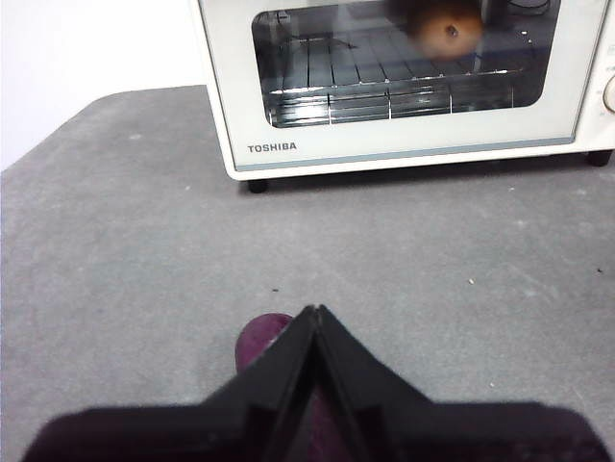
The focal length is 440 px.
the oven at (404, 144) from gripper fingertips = 282 mm
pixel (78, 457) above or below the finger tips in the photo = below
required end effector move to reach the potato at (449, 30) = 98 mm to the right; 97 mm up; 252 mm forward
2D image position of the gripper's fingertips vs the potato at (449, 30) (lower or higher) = lower
